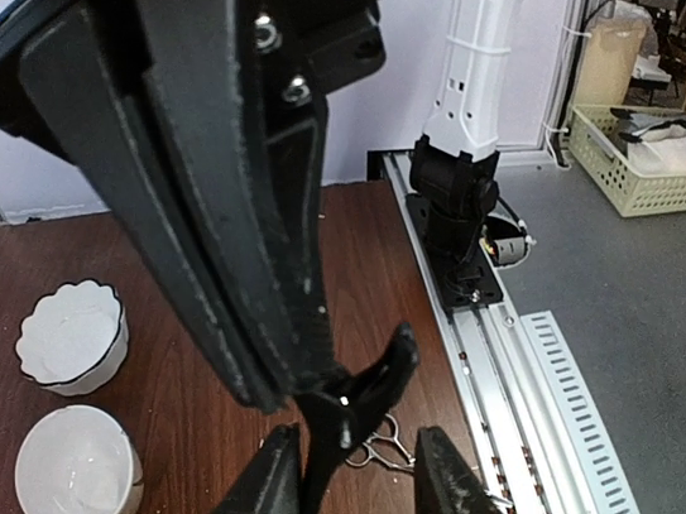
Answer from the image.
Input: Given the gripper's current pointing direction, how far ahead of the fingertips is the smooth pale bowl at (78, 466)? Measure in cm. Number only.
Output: 10.2
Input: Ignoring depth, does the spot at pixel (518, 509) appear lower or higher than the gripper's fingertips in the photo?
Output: lower
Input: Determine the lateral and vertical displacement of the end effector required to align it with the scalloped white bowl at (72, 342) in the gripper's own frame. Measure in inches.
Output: 12.6 to the left / 7.6 down
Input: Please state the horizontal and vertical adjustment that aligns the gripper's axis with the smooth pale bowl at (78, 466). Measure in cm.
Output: 24.5 to the left / 22.2 down
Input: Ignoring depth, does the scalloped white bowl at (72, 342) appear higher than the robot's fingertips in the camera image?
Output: yes
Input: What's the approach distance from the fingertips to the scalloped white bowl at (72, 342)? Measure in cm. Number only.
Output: 23.8
